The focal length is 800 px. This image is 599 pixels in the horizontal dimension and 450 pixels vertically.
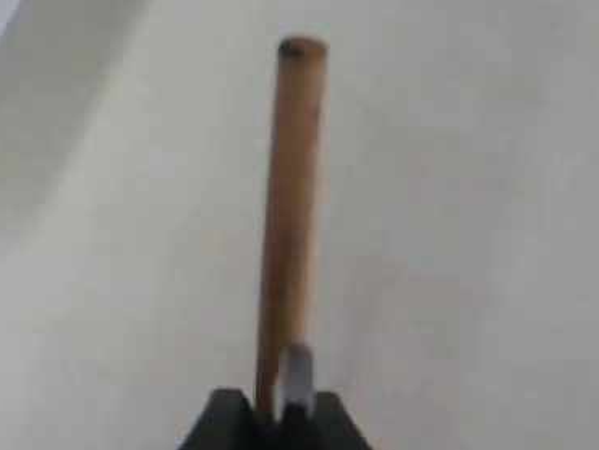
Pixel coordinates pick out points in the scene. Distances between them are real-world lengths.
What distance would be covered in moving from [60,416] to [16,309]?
31 millimetres

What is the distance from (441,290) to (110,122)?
105 mm

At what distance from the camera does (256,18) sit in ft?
0.753

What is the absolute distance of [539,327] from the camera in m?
0.237

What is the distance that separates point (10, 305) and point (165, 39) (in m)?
0.084

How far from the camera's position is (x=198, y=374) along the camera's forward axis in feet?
0.707

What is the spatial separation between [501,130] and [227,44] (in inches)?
3.31

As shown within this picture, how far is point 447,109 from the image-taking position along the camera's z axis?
0.239 m

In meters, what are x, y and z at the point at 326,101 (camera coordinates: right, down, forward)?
(0.008, -0.036, 0.231)

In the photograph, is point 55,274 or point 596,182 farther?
point 596,182

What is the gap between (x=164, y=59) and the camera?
223 millimetres

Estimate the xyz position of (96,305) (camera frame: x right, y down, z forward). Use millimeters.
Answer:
(-55, 22, 212)

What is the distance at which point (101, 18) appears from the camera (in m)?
0.220

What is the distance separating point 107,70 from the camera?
219 millimetres

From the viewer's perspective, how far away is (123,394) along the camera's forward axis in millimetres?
210
